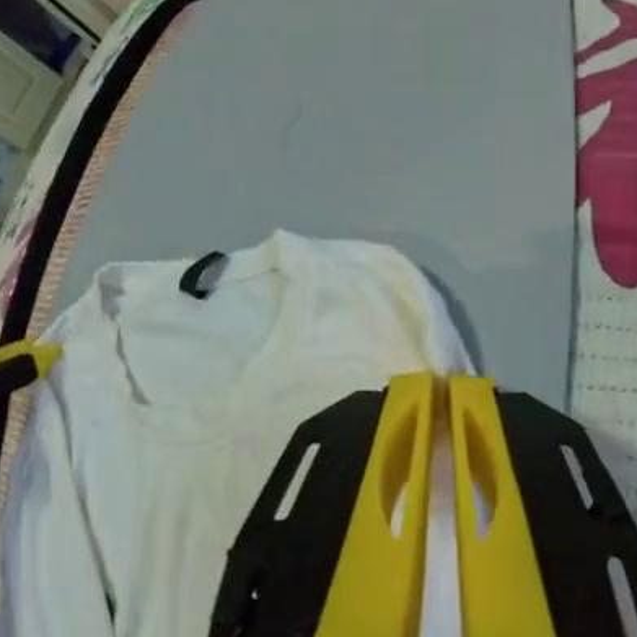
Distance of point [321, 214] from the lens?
about 11.5 inches

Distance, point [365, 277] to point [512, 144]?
about 4.5 inches

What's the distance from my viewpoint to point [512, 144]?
about 9.4 inches

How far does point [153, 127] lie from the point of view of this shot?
about 19.2 inches

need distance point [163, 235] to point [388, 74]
about 8.5 inches

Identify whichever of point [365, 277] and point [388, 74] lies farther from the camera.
point [388, 74]

